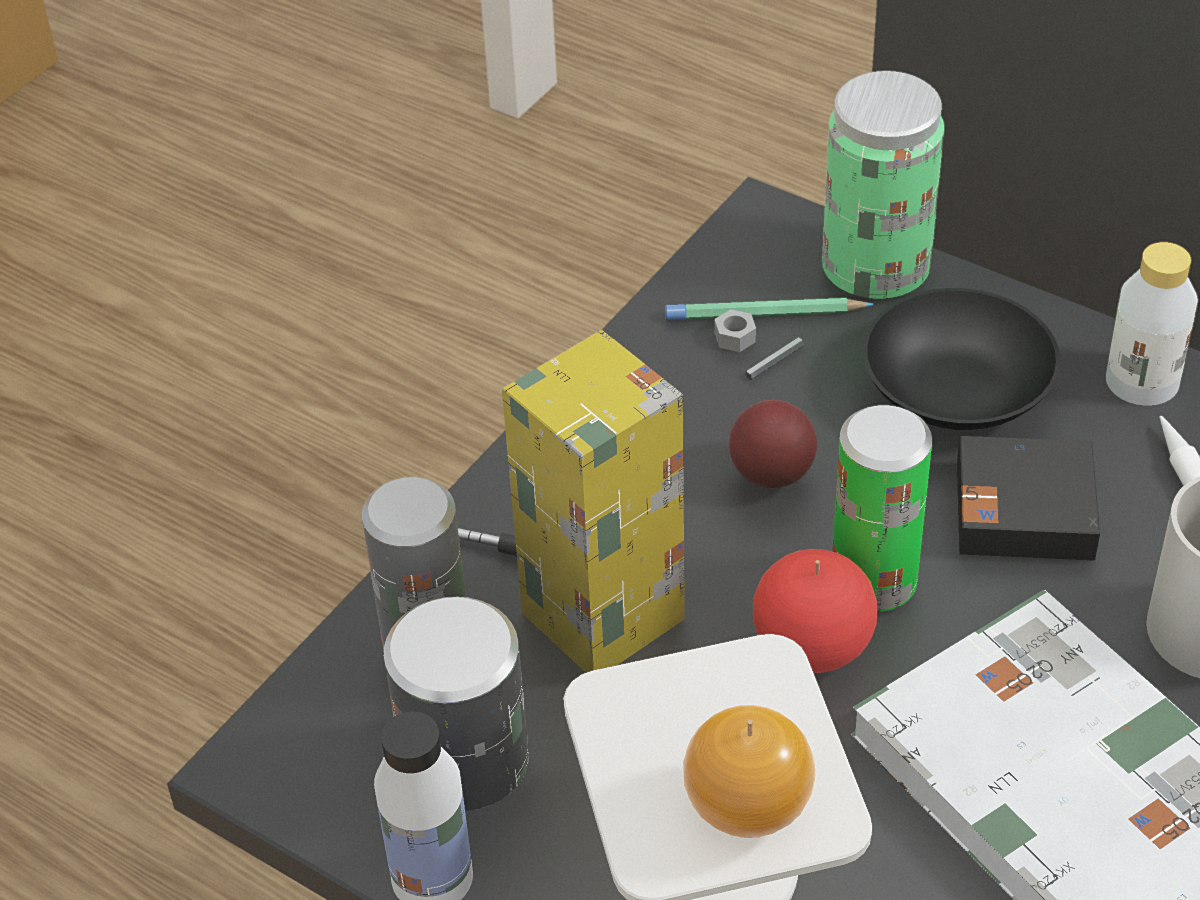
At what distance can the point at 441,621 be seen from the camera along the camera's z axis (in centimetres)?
123.0

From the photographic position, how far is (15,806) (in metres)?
2.27

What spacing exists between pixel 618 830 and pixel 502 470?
0.38 m

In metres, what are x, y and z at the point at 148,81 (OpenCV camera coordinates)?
(-0.633, -0.516, 3.123)

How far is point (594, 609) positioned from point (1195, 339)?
0.73m

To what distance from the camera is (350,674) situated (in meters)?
1.35

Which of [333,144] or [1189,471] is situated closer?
[1189,471]

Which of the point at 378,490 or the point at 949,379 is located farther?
the point at 949,379

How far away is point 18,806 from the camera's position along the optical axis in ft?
7.46

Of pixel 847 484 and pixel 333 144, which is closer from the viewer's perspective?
pixel 847 484

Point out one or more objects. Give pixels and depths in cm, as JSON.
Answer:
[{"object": "bottle", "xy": [422, 812], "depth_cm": 116.3}, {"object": "ball", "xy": [772, 444], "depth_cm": 140.1}]

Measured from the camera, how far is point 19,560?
250.6 cm

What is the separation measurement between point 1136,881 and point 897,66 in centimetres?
81.2

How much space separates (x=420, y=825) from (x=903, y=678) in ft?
1.00

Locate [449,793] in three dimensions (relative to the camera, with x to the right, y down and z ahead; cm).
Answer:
(-7.9, 18.0, 116.8)

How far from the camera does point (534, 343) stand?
2.73m

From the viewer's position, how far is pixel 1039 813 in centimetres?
122.9

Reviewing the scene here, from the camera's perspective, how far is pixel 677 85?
121.10 inches
